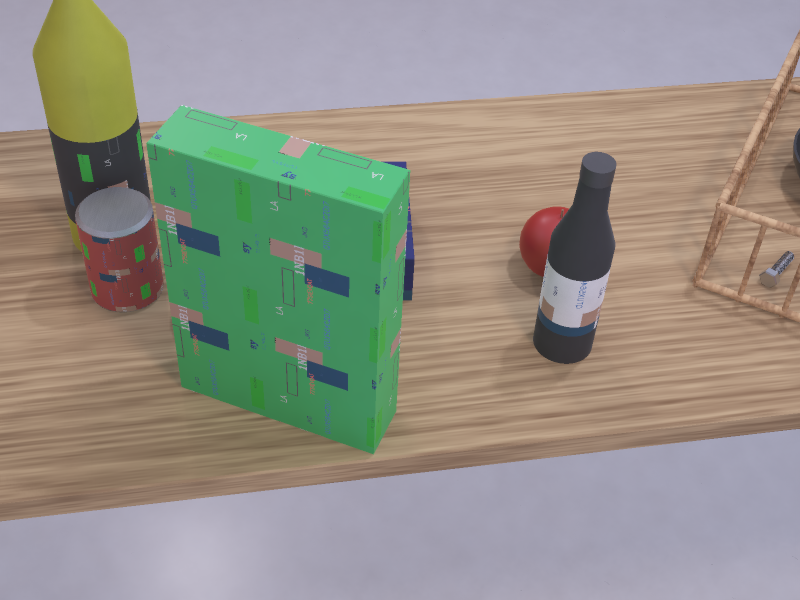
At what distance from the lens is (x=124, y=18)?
3.214 metres

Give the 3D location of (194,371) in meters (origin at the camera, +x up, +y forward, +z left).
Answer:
(-0.067, 1.093, 0.192)

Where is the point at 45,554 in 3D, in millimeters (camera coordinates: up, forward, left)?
(-442, 2026, 615)

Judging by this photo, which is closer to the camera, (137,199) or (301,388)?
(301,388)

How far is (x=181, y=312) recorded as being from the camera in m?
1.039

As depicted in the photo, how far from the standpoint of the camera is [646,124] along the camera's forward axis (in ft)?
4.737

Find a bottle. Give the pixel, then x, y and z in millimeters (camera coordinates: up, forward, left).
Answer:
(577,267), at (30, 1067, -162)

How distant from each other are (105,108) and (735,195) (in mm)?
690

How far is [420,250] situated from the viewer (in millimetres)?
1268

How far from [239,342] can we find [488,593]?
1116 mm

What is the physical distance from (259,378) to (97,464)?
164 mm

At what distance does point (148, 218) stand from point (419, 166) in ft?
1.205

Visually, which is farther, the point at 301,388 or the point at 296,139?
the point at 301,388

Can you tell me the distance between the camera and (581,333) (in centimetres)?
113.1

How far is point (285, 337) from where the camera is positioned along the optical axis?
39.60 inches

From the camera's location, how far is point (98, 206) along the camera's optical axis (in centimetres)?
113.2

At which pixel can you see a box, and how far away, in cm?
(282,273), 95.1 cm

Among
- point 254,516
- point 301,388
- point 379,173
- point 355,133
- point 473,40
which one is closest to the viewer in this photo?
point 379,173

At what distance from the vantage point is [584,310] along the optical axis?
43.59 inches
